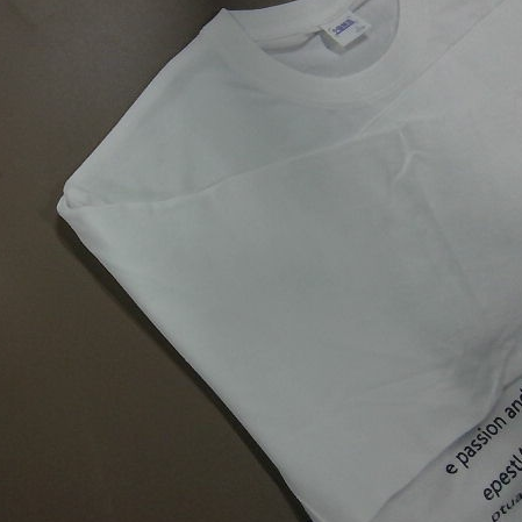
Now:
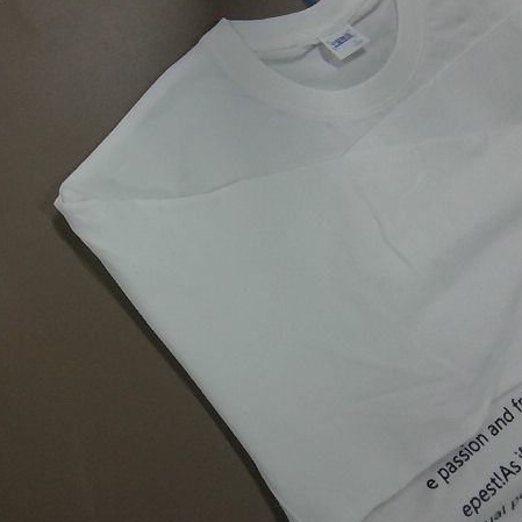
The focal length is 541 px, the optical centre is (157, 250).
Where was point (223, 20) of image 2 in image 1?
[223, 10]
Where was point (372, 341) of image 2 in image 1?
[384, 329]
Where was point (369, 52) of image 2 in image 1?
[371, 38]
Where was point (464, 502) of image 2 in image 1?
[485, 486]
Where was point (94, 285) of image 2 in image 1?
[103, 282]
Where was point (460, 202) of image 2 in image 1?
[469, 186]
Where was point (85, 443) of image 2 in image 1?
[99, 441]
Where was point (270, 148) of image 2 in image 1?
[274, 138]
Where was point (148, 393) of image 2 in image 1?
[161, 389]
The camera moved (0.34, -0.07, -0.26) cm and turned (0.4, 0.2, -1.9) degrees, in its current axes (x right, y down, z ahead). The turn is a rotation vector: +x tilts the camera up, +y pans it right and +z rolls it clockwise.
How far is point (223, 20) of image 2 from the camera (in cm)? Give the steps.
Match in image 1: (223, 10)
Lens distortion: small
Corrected for the turn = (223, 10) rotated by (-0.4, -0.2, 1.9) degrees = (229, 17)
Parallax in x = 229 − 223 = 6 px, too small to triangulate
Depth ≈ 40.1 cm
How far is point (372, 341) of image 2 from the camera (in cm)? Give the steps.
Match in image 1: (384, 329)
Lens distortion: small
Corrected for the turn = (384, 329) rotated by (-0.4, -0.2, 1.9) degrees = (379, 340)
Parallax in x = 379 − 372 = 7 px, too small to triangulate
Depth ≈ 34.7 cm
